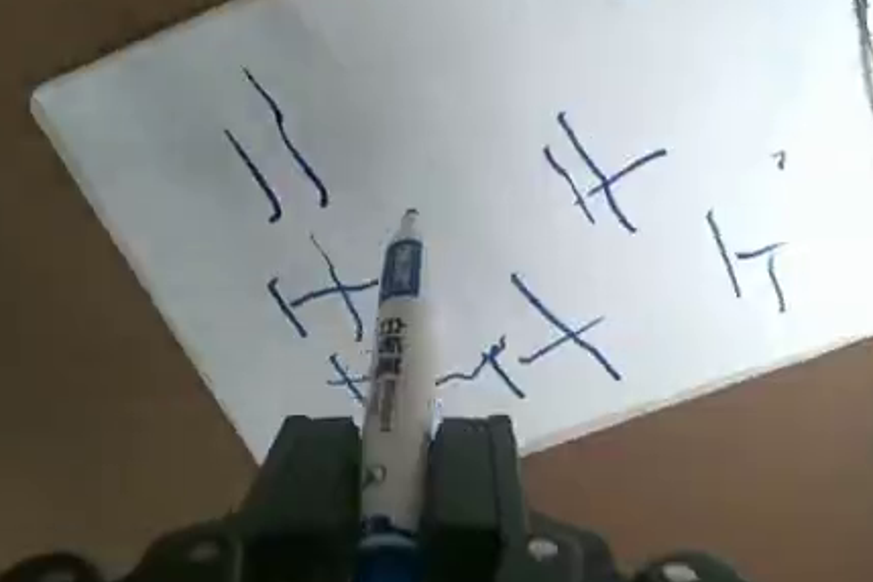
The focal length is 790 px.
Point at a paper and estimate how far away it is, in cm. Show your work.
Pixel: (599, 70)
Opposite edges: (144, 280), (860, 56)
Size in pixels = √((860 - 144)² + (280 - 56)²) = 750 px
True size ≈ 27.8 cm
Distance = focal length · true size / size in pixels = 790 · 27.8 / 750 = 29.3 cm
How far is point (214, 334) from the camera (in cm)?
31.6
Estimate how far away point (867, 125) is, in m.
0.29
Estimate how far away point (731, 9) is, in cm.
27.0
